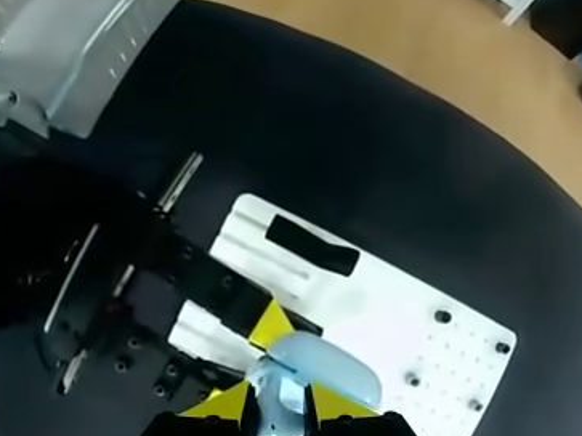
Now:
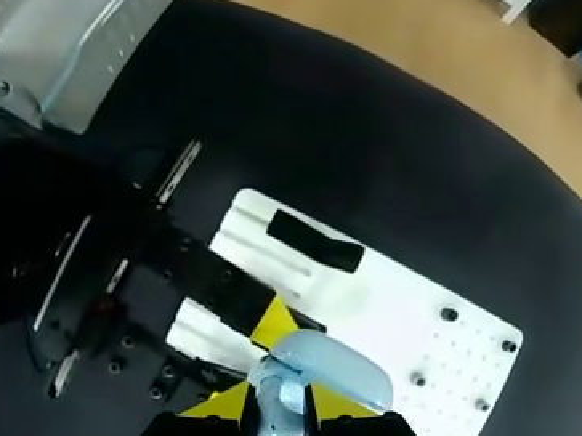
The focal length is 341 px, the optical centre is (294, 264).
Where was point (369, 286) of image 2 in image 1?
[365, 289]
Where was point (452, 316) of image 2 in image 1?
[446, 318]
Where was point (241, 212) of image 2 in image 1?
[241, 216]
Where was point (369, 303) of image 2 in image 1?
[365, 305]
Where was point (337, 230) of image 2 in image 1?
[334, 234]
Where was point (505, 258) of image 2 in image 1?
[500, 262]
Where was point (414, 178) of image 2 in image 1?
[410, 184]
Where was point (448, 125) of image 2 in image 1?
[444, 131]
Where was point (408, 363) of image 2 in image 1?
[402, 363]
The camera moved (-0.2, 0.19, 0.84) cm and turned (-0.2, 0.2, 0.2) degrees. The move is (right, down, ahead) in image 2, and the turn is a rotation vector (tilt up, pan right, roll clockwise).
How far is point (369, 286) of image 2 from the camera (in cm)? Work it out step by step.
Match in image 1: (365, 289)
Lens distortion: small
Corrected for the turn = (365, 289) rotated by (0.2, -0.2, -0.2) degrees = (364, 288)
Shift in x = 364 − 369 = -5 px, too small to triangulate
Estimated depth ≈ 26.2 cm
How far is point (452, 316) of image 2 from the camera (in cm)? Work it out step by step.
Match in image 1: (446, 318)
Lens distortion: too large to triangulate
Estimated depth ≈ 25.8 cm
